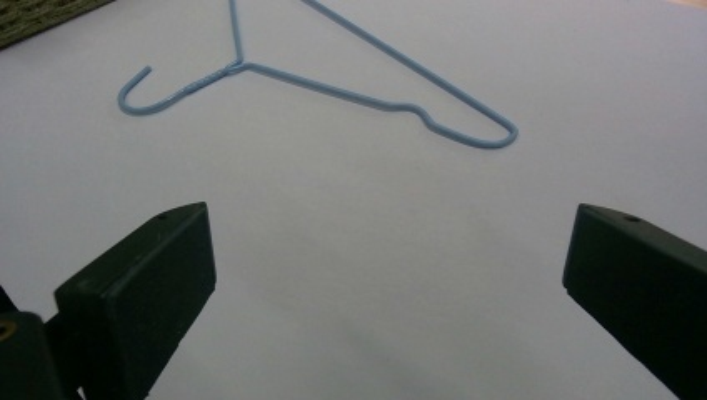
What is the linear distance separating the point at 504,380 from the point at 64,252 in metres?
0.244

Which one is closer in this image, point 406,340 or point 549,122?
point 406,340

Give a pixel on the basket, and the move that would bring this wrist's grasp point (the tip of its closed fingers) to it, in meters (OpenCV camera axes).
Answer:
[34,17], offset (-0.305, -0.176, 0.223)

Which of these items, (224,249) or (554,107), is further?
(554,107)

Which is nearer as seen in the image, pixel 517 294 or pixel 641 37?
pixel 517 294

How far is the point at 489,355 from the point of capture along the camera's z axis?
0.166 m

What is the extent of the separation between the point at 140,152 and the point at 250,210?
0.100m

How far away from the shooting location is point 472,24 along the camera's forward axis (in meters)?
0.322

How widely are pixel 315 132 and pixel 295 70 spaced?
7.4 cm

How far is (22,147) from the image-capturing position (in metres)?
0.259

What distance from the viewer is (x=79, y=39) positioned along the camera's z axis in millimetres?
336

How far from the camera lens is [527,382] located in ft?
0.520

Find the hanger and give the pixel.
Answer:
(239, 65)

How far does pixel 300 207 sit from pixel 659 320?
17.5cm

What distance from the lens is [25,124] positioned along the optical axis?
272mm

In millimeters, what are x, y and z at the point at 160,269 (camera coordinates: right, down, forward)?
(-37, 13, 69)

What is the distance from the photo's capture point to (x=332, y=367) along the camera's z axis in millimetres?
166

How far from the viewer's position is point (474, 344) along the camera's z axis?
16.9cm

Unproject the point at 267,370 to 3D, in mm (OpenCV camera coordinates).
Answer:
(-39, 79, 167)
